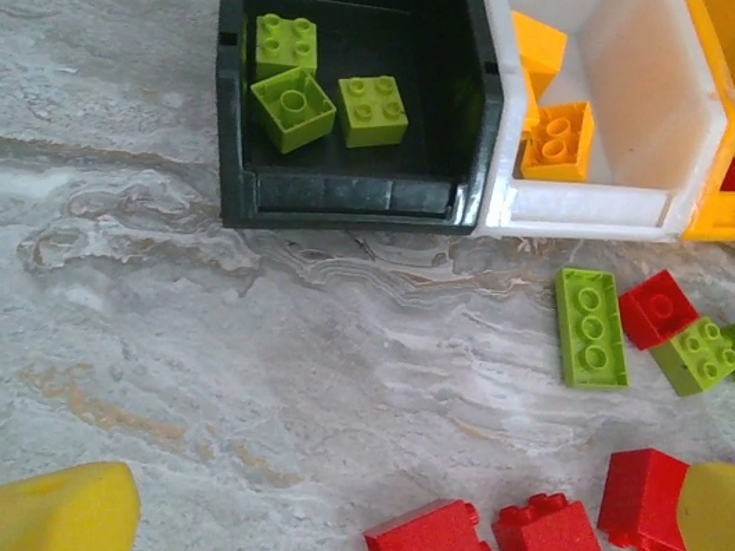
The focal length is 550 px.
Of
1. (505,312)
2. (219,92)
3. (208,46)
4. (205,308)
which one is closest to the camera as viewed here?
(219,92)

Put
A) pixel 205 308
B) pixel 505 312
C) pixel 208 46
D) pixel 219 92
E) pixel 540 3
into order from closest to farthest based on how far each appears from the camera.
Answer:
pixel 219 92
pixel 205 308
pixel 505 312
pixel 208 46
pixel 540 3

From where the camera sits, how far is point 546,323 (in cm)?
28.8

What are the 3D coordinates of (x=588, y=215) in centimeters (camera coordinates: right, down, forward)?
(11.4, -3.1, 27.4)

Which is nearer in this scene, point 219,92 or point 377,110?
point 219,92

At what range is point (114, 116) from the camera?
0.938 ft

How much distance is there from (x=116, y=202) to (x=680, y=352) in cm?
29.5

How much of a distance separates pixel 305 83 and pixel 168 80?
0.249ft

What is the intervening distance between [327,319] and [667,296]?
0.183 meters

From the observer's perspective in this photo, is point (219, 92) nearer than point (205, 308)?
Yes

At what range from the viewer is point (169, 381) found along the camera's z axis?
0.796 ft

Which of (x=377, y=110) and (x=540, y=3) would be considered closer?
(x=377, y=110)

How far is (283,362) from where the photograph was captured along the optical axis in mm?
255

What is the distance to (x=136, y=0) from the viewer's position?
0.316 meters

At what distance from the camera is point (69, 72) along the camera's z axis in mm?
291

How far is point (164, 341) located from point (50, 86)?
148mm

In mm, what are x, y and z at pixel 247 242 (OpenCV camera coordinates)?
(-59, -16, 274)

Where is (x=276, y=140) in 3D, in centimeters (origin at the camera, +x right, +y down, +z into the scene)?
(-4.6, -6.9, 28.2)

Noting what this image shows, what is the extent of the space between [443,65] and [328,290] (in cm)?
13.3

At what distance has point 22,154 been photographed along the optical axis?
0.884 feet

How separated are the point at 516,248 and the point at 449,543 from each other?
6.36 inches

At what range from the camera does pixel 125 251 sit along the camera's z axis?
0.856 ft

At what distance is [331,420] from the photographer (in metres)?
0.249
